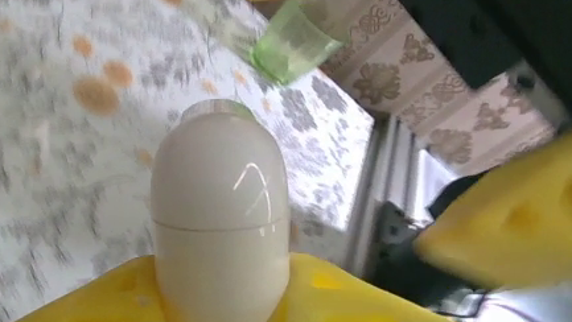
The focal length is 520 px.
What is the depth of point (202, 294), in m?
0.071
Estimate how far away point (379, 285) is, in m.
0.475
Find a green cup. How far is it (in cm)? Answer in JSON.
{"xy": [295, 45], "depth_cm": 57.0}
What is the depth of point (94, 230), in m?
0.341
